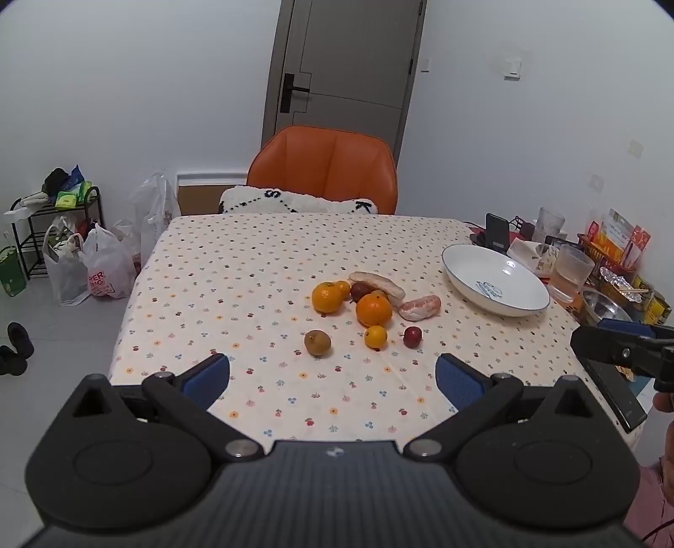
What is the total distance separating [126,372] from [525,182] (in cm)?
133.6

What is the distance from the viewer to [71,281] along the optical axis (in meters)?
1.21

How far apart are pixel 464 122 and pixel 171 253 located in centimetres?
145.5

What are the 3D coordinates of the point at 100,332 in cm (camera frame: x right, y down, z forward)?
(-112.2, 24.4, 118.5)

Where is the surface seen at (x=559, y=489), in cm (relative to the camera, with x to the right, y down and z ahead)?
(4.3, 3.9, 3.8)

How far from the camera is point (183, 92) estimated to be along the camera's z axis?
52.10 inches

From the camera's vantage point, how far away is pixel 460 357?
34.9 centimetres

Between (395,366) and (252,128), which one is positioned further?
(252,128)

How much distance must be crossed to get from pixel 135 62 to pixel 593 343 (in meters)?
1.98

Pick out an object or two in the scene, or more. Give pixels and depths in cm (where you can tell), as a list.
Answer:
- small yellow citrus (376,336): 33.6 cm
- empty white bowl (497,280): 52.0 cm
- orange chair (324,168): 97.3 cm
- red jujube (412,336): 34.5 cm
- brownish-green fruit (318,342): 31.4 cm
- rack (48,210)

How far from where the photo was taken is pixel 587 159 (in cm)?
74.1

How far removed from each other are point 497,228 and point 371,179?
42.5cm

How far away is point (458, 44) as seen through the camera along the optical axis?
120.8 cm

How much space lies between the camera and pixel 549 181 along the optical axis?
91.9cm

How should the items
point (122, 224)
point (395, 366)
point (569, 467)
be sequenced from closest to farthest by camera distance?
point (569, 467)
point (395, 366)
point (122, 224)

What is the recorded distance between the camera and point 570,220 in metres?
0.85

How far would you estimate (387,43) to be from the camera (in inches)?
57.92

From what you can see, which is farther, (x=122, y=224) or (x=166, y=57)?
(x=122, y=224)
